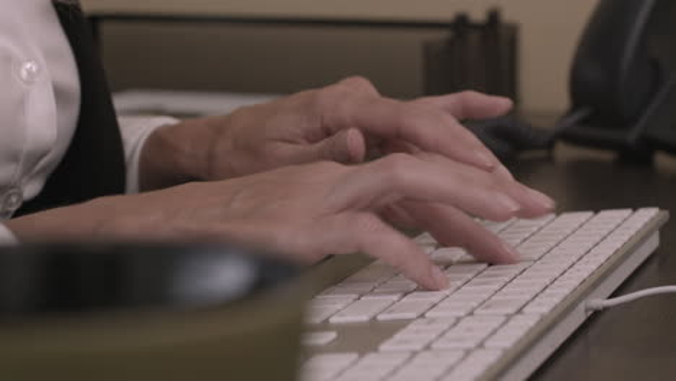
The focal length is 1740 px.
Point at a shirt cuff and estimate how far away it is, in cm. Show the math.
Position in the image: (136, 142)
Edge pixels: (127, 192), (145, 117)
Apparent size = sqrt((145 - 127)^2 + (192 - 117)^2) = 77 px
Actual size: about 4.6 cm
Depth = focal length * actual size / apparent size = 1740 * 4.6 / 77 = 103.9 cm
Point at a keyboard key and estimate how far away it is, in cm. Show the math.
Position in the image: (360, 311)
Edge pixels: (330, 321), (390, 302)
Apparent size = sqrt((390 - 330)^2 + (321 - 302)^2) = 63 px
Actual size: about 2.5 cm
Depth = focal length * actual size / apparent size = 1740 * 2.5 / 63 = 69.0 cm
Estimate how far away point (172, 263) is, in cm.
50.4
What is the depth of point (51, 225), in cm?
75.9
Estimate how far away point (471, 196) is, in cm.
73.2
